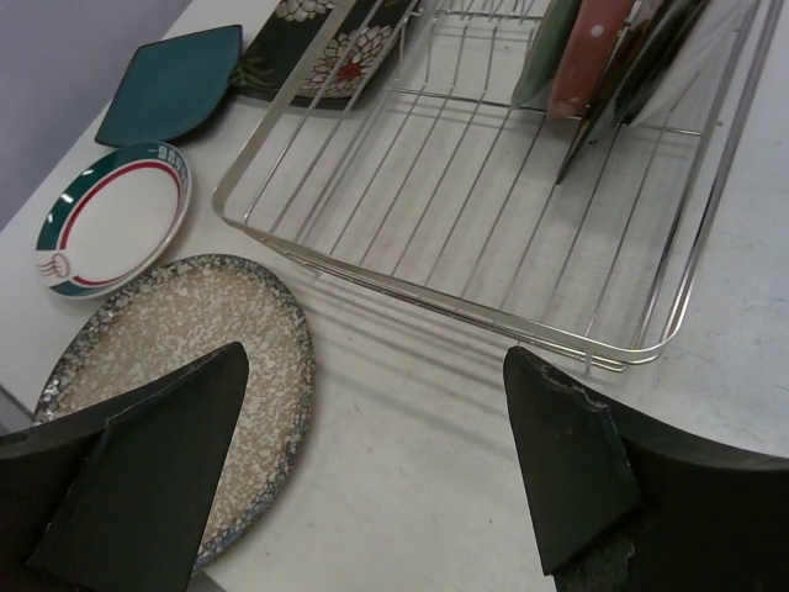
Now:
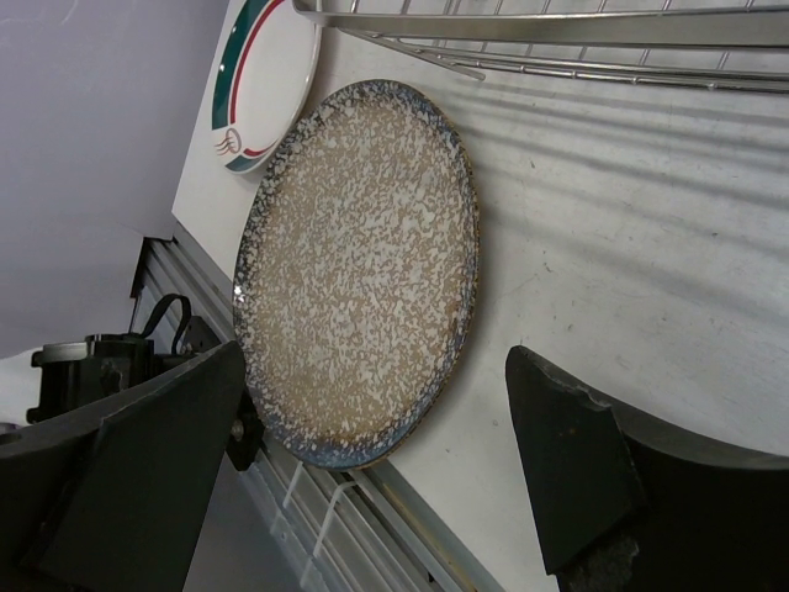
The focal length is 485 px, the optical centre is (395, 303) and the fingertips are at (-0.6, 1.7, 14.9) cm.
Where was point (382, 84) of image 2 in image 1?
[243, 261]
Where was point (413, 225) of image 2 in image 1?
[255, 368]
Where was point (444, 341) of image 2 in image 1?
[276, 459]
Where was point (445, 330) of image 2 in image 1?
[278, 450]
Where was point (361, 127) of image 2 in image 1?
[216, 286]
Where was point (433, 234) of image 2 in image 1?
[272, 377]
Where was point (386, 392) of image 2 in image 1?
[214, 507]
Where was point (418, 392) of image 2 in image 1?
[249, 503]
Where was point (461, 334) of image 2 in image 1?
[294, 453]
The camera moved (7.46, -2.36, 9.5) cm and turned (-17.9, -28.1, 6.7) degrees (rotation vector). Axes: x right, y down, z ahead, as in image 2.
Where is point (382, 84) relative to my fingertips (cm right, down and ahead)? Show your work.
In image 1: (243, 261)
Lens distortion: small
With the camera's turn undone = (243, 261) rotated by (17.9, 28.1, -6.7) degrees = (472, 105)
Parallax in x = 472 - 382 = 90 px
Pixels from centre = 472 - 395 = 77 px
Depth = (focal length * move right - pixels from centre * move ahead) / parallax = (485 * 7.46 - 77 * 9.5) / 90 = (3618.1 - 731.5) / 90 = 2886.6 / 90 = 32.1 cm
Right of the camera = (x - centre x) * depth / focal length = (382 - 395) * 32.1 / 485 = -0.9 cm
Down from the camera = (y - centre y) * depth / focal length = (84 - 303) * 32.1 / 485 = -14.5 cm
From the fingertips = (right, down, depth) - fingertips = (-0.9, -14.5, 32.1) - (-0.6, 1.7, 14.9) = (-0.3, -16.2, 17.2) cm
Would closing now pinch that exact spot? no
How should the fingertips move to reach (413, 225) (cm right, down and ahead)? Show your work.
In image 1: (255, 368)
Lens distortion: small
With the camera's turn undone = (255, 368) rotated by (17.9, 28.1, -6.7) degrees = (499, 214)
Parallax in x = 499 - 413 = 86 px
Pixels from centre = 499 - 395 = 104 px
Depth = (focal length * move right - pixels from centre * move ahead) / parallax = (485 * 7.46 - 104 * 9.5) / 86 = (3618.1 - 988) / 86 = 2630.1 / 86 = 30.6 cm
Right of the camera = (x - centre x) * depth / focal length = (413 - 395) * 30.6 / 485 = 1.1 cm
Down from the camera = (y - centre y) * depth / focal length = (225 - 303) * 30.6 / 485 = -4.9 cm
From the fingertips = (right, down, depth) - fingertips = (1.1, -4.9, 30.6) - (-0.6, 1.7, 14.9) = (1.7, -6.6, 15.7) cm
Would closing now pinch that exact spot? no
